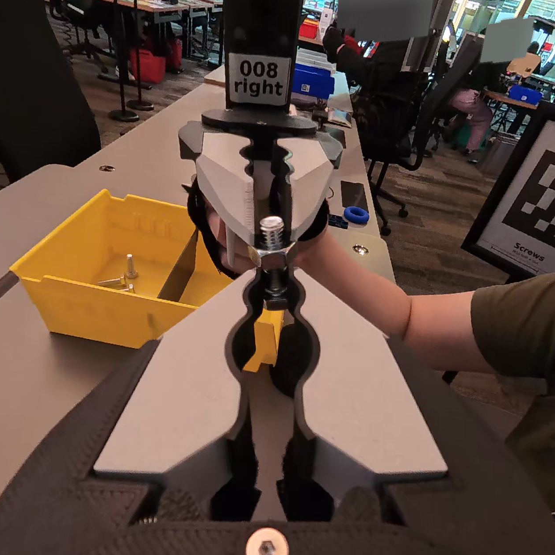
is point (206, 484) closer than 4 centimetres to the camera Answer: no
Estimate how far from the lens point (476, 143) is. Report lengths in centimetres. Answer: 425.6 centimetres
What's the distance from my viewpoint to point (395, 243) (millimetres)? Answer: 2319 millimetres
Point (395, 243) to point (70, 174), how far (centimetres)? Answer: 195.6 centimetres
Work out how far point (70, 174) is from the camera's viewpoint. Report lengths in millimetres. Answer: 779 millimetres
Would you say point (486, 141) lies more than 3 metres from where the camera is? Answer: yes
